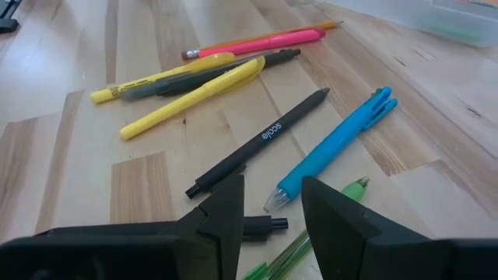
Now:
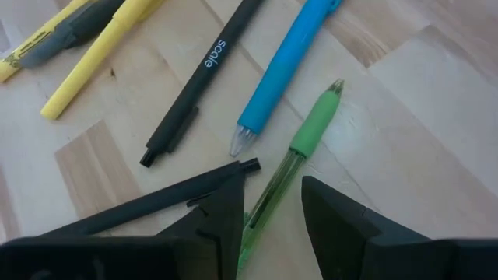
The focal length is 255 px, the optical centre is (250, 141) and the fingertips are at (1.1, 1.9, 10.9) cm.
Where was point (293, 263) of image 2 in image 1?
out of view
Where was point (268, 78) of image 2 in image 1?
[310, 159]
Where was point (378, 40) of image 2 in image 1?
[399, 159]
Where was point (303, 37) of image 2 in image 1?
[342, 139]
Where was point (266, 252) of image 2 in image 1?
out of view
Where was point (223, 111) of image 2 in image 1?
[266, 174]
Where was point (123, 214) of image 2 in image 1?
[149, 229]
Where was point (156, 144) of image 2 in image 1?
[204, 181]
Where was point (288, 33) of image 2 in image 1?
[330, 134]
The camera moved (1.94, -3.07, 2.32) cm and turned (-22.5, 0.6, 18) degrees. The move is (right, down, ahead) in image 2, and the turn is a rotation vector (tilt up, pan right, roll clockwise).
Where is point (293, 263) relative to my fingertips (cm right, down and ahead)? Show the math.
Same point in image 1: out of view, so can't triangulate
Estimated depth ≈ 11.6 cm
Right of the camera = (x − centre x) × depth ÷ focal length = (293 − 250) × 11.6 ÷ 255 = 2.0 cm
Down from the camera = (y − centre y) × depth ÷ focal length = (263 − 141) × 11.6 ÷ 255 = 5.5 cm
Offset = (right, down, depth) − fingertips = (2.0, 5.5, 11.6) − (1.1, 1.9, 10.9) = (0.9, 3.6, 0.7) cm
Is that point where the fingertips would close? no
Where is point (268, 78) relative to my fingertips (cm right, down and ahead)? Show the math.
Same point in image 1: (310, 159)
Lens distortion: small
Corrected for the turn = (310, 159) rotated by (22.5, -0.6, -18) degrees = (297, 37)
Parallax in y = 37 − 78 = -41 px
Pixels from centre = 37 − 141 = -104 px
Depth = (focal length × move down − pixels from centre × move ahead) ÷ parallax = (255 × (-3.07) − (-104) × 2.32) ÷ (-41) = (-782.85 − (-241.28)) ÷ (-41) = -541.57 ÷ (-41) = 13.2 cm
Right of the camera = (x − centre x) × depth ÷ focal length = (268 − 250) × 13.2 ÷ 255 = 0.9 cm
Down from the camera = (y − centre y) × depth ÷ focal length = (78 − 141) × 13.2 ÷ 255 = -3.3 cm
Offset = (right, down, depth) − fingertips = (0.9, -3.3, 13.2) − (1.1, 1.9, 10.9) = (-0.2, -5.2, 2.3) cm
Is that point where the fingertips would close? no
